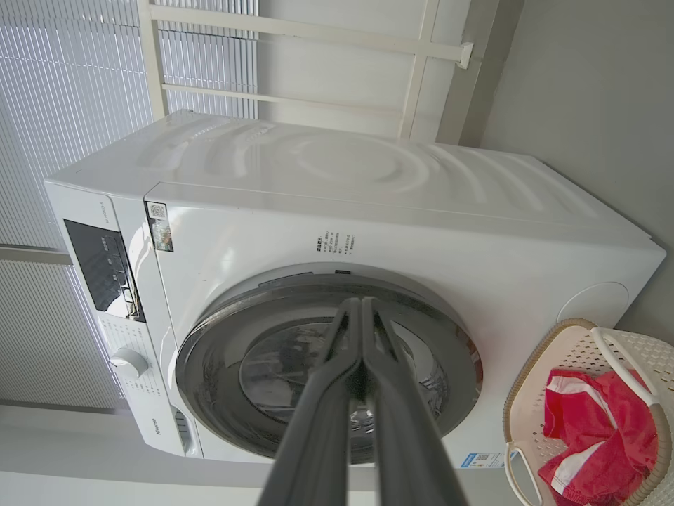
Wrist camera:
Does the gap between the lens and the spot at pixel (x=533, y=160) exceed 500 millimetres?
a. No
b. Yes
b

Depth comparison between the spot at pixel (x=356, y=189) and the spot at pixel (x=135, y=69): which is farther?
a. the spot at pixel (x=356, y=189)
b. the spot at pixel (x=135, y=69)
b

Find the depth of the spot at pixel (x=521, y=248).
a. 828 millimetres
b. 446 millimetres
b

